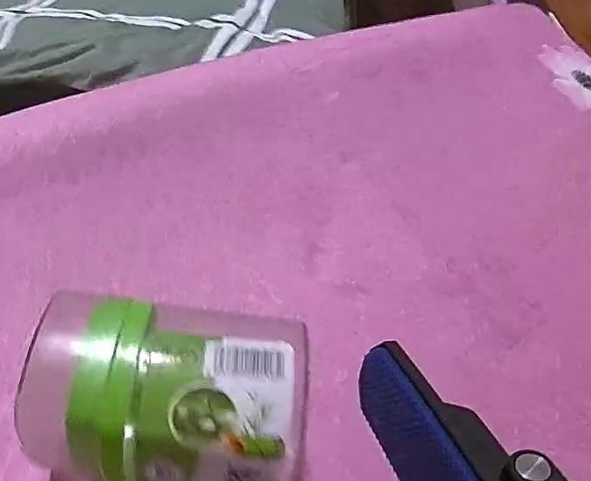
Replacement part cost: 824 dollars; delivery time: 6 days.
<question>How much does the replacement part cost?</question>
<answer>824 dollars</answer>
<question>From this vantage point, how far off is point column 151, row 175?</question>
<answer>8.5 inches</answer>
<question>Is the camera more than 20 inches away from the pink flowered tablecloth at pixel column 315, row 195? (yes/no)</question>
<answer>no</answer>
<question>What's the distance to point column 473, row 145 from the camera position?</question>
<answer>10.6 inches</answer>
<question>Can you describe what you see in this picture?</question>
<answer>A clear jar with a green label lies on a pink surface near a blue and black gripper finger, with a grey-green cloth with white stripes in the background.</answer>
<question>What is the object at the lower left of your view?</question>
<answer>A clear plastic jar with a green label</answer>
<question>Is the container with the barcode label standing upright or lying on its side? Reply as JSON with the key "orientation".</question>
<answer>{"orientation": "lying on its side"}</answer>
